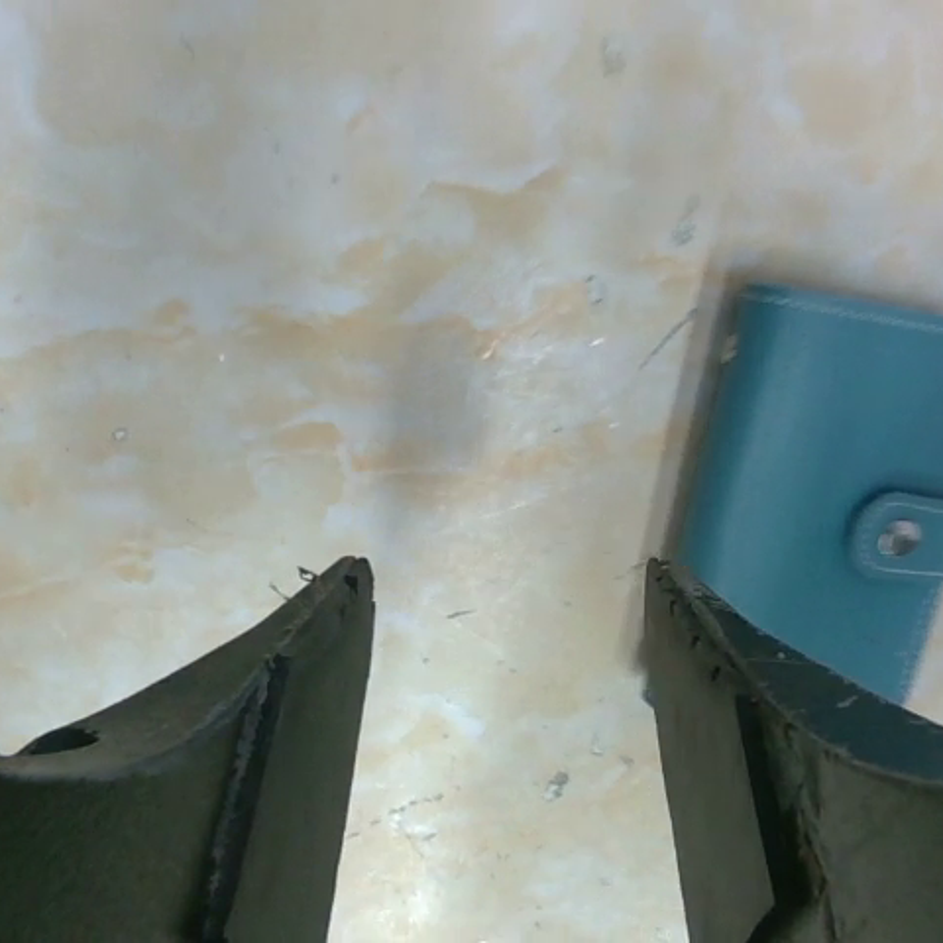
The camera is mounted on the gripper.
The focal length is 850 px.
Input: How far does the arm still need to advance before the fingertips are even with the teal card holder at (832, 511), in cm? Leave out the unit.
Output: 3.9
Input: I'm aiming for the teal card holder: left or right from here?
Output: right
